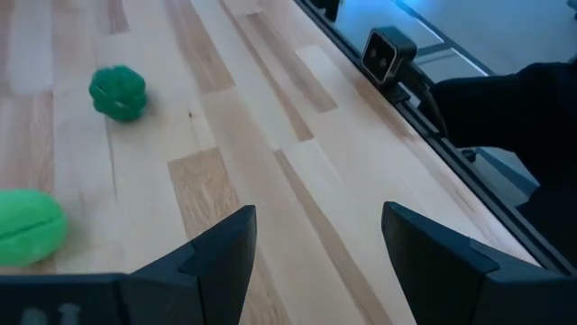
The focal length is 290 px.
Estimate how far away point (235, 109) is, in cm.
30.2
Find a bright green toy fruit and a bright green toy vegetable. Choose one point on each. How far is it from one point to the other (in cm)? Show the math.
Bright green toy fruit: at (32, 219), depth: about 18.4 cm
Bright green toy vegetable: at (117, 85), depth: about 25.7 cm
Offset in the image plane: about 10.6 cm
Depth offset = 25.7 - 18.4 = 7.3 cm
Straight-line distance = sqrt(offset in the image plane^2 + depth offset^2) = sqrt(10.6^2 + 7.3^2) = 12.9 cm
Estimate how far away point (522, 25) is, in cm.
186.9
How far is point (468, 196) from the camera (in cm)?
25.5
